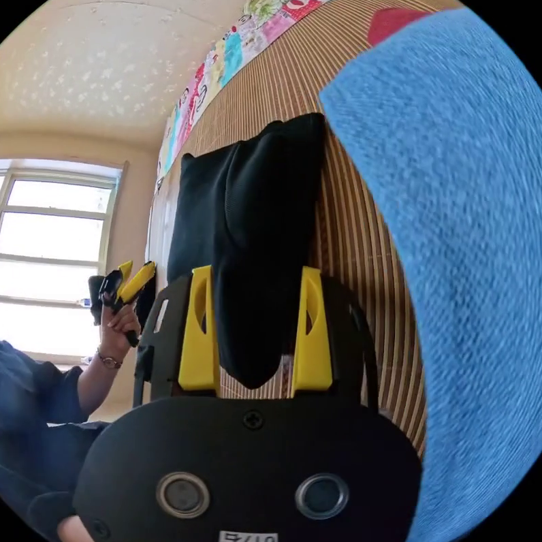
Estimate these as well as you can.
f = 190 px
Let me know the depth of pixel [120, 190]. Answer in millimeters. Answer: 1498 mm
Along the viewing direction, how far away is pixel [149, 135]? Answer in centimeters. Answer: 151.7 cm
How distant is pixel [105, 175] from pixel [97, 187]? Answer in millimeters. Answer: 183 mm
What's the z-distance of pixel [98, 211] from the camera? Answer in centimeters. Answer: 154.9 cm
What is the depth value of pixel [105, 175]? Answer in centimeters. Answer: 151.1 cm
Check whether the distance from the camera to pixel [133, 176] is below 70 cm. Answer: no
